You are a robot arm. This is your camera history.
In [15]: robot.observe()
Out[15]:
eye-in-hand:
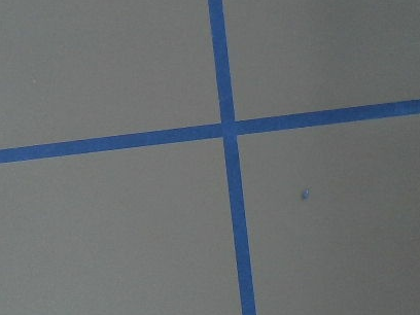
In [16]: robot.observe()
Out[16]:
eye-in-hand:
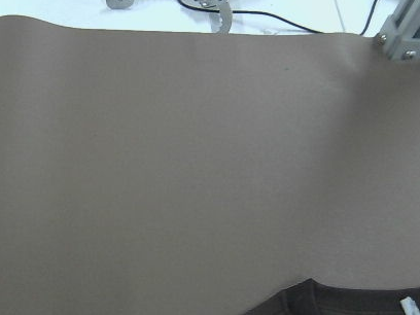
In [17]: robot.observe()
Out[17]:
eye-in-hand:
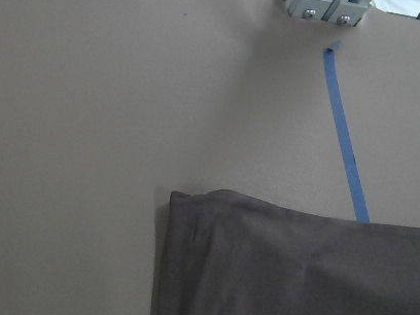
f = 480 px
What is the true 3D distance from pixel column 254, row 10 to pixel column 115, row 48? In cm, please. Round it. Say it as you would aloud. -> Thirteen centimetres
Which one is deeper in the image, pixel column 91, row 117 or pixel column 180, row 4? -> Pixel column 180, row 4
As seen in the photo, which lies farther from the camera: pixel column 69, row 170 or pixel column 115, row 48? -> Pixel column 115, row 48
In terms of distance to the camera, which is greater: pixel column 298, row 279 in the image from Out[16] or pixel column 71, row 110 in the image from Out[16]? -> Pixel column 71, row 110 in the image from Out[16]
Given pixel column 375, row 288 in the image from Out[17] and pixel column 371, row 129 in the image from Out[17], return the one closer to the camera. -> Pixel column 375, row 288 in the image from Out[17]
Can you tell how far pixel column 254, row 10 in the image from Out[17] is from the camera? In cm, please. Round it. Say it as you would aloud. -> Forty-two centimetres
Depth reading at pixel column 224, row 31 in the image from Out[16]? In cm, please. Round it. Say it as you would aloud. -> Fifty-eight centimetres
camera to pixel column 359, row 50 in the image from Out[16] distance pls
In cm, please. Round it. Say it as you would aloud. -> Forty-five centimetres
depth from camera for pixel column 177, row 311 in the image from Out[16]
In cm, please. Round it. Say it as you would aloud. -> Twenty-nine centimetres
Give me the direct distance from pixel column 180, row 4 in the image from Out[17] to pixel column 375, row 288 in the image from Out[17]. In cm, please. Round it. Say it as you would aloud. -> Twenty-six centimetres
